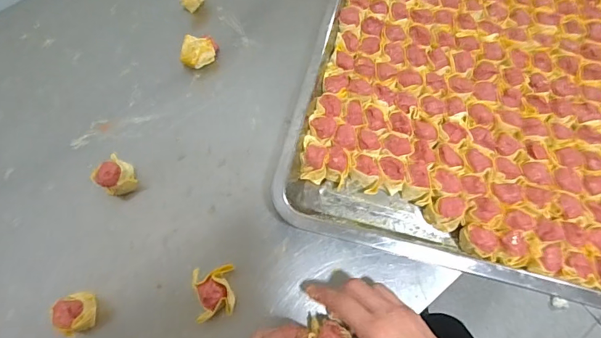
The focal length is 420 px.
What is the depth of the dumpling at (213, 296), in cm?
40.4
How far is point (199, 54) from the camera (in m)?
0.502
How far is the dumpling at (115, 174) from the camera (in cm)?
44.9
